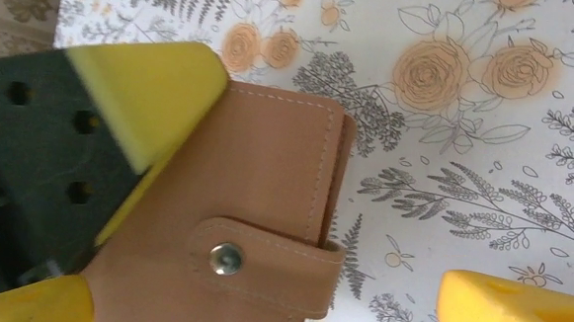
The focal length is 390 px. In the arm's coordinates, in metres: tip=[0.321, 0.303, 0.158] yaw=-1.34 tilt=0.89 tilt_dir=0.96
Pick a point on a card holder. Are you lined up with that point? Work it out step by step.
Card holder: pixel (238, 235)
Going straight down, the gripper lands at: (301, 283)
Offset right in the picture ≈ -0.015 m
Offset up in the picture ≈ 0.014 m
Picture right, in the arm's axes = (cos(yaw), sin(yaw)) = (cos(-1.34), sin(-1.34)) = (0.229, -0.973)
Picture up, in the arm's axes = (-sin(yaw), cos(yaw)) = (0.973, 0.229)
Move = offset right × picture right + offset up × picture up = -0.015 × (0.229, -0.973) + 0.014 × (0.973, 0.229) = (0.010, 0.018) m
New position = tip + move = (0.321, 0.303) + (0.010, 0.018) = (0.331, 0.321) m
Distance to move = √(0.010² + 0.018²) = 0.021 m
Lined up (within 0.02 m)? 0.021 ≥ 0.02, so no
